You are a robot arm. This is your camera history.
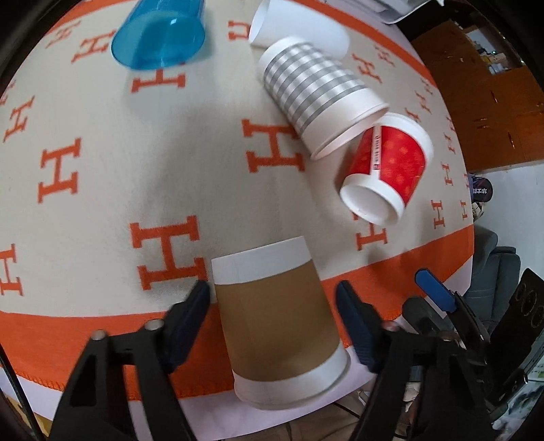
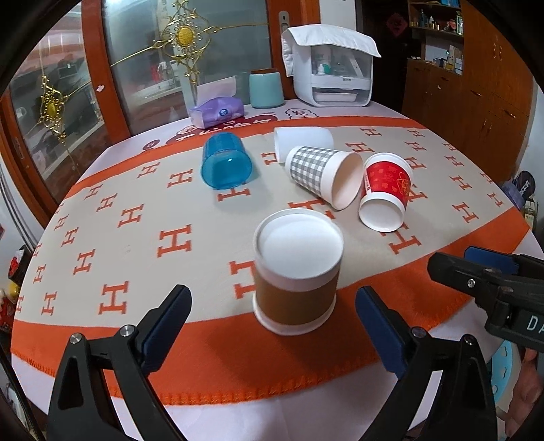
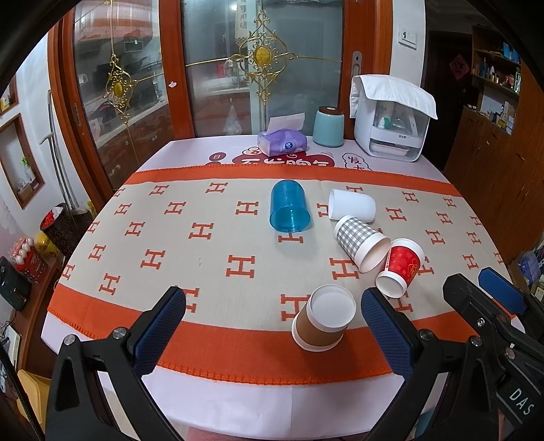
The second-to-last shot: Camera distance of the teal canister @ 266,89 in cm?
54.4cm
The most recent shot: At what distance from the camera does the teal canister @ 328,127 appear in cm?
62.8cm
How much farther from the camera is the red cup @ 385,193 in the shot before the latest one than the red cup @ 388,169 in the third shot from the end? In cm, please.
6.3cm
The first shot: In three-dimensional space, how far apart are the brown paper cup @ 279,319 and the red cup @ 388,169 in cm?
11.7cm
